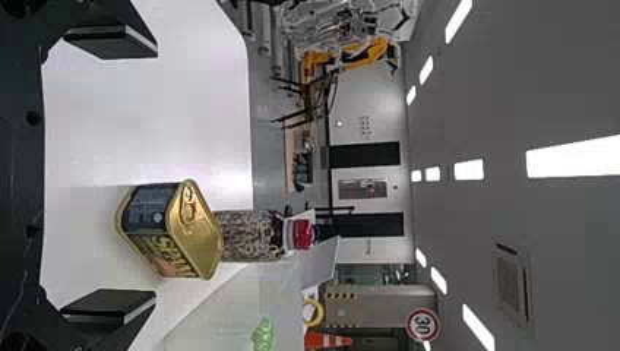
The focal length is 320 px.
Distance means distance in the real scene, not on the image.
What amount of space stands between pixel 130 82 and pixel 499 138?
4.388 metres

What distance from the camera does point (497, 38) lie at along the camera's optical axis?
381.0 cm

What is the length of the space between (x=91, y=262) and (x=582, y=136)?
325.3cm

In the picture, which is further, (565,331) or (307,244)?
(565,331)

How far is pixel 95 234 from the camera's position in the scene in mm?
236

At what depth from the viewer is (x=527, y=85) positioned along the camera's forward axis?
127.08 inches

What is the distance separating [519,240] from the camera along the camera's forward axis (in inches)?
136.42

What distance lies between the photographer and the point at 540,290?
3.106 meters

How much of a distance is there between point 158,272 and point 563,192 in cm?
337.4

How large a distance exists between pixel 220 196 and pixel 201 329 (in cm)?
18.9

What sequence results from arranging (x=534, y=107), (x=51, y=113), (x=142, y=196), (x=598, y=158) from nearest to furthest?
(x=51, y=113)
(x=142, y=196)
(x=598, y=158)
(x=534, y=107)

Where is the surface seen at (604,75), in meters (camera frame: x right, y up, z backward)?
(2.104, 0.709, -2.245)

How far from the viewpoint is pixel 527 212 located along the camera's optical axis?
3.295 meters

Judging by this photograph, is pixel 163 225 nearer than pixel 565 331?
Yes

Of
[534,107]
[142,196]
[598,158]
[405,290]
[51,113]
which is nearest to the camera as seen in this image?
[51,113]

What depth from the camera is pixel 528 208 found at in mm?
3272

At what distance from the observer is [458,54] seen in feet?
16.798

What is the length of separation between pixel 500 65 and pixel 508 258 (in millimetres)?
2308

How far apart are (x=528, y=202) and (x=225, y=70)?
3.695 metres

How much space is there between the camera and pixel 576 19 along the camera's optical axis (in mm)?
2496

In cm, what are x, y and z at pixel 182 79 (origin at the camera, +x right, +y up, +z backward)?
(-15.1, 11.2, -37.2)

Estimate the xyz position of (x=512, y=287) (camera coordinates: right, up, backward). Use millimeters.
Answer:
(2334, -1308, -3621)

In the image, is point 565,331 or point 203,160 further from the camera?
point 565,331
